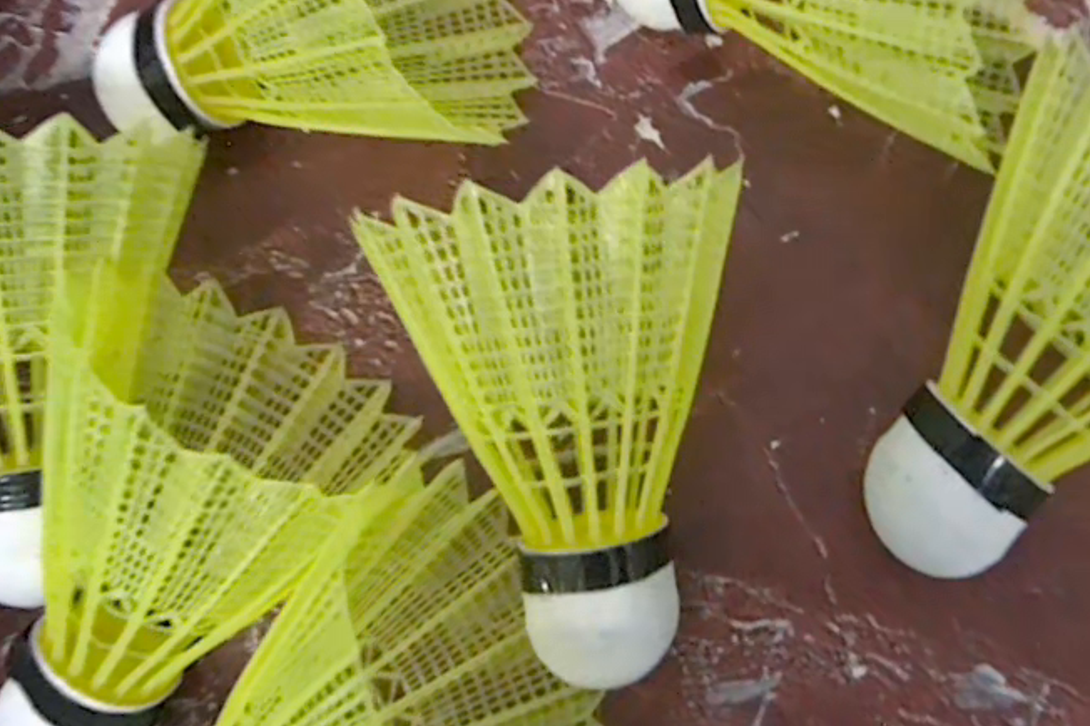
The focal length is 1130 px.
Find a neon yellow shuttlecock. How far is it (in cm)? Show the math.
Location: (555, 298)
Edge pixels: (548, 174), (548, 666)
Apparent size = 666 - 174 = 492 px
Physical size ≈ 7.5 cm
Distance from the camera = focal length × physical size / apparent size = 1130 × 7.5 / 492 = 17.2 cm
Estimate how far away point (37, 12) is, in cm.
24.6
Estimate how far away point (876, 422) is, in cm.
20.6
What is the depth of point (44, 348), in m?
0.187
